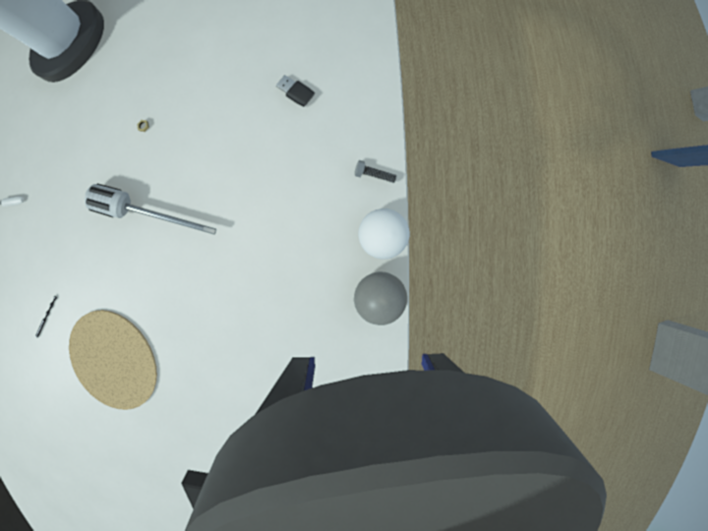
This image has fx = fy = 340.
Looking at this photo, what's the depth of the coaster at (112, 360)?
0.245 meters.
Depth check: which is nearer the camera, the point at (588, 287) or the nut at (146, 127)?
The nut at (146, 127) is closest.
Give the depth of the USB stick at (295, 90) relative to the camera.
Looks like 0.245 meters.
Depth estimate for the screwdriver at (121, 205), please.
I'd estimate 0.220 meters.
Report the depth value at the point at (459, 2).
Around 1.085 meters.
